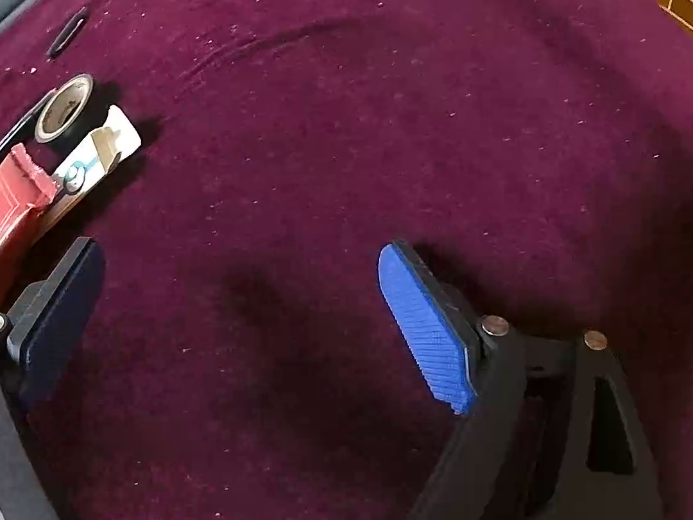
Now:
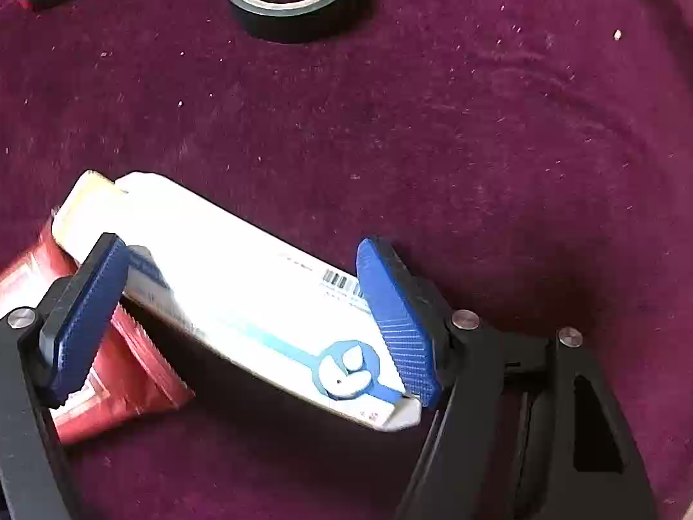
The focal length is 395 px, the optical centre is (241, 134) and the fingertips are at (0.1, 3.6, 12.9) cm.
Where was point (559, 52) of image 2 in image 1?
[243, 28]
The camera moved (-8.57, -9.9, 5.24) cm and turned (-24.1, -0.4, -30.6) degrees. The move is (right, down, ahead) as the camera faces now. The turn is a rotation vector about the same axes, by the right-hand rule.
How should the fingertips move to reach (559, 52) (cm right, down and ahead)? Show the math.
Match in image 1: (243, 28)
Lens distortion: too large to triangulate
Estimated depth ≈ 13.2 cm
Right of the camera ≈ 14.4 cm
Down from the camera ≈ -3.7 cm
Offset = (right, down, depth) - fingertips = (14.4, -3.7, 13.2) - (0.1, 3.6, 12.9) = (14.3, -7.3, 0.3) cm
Between the fingers? no
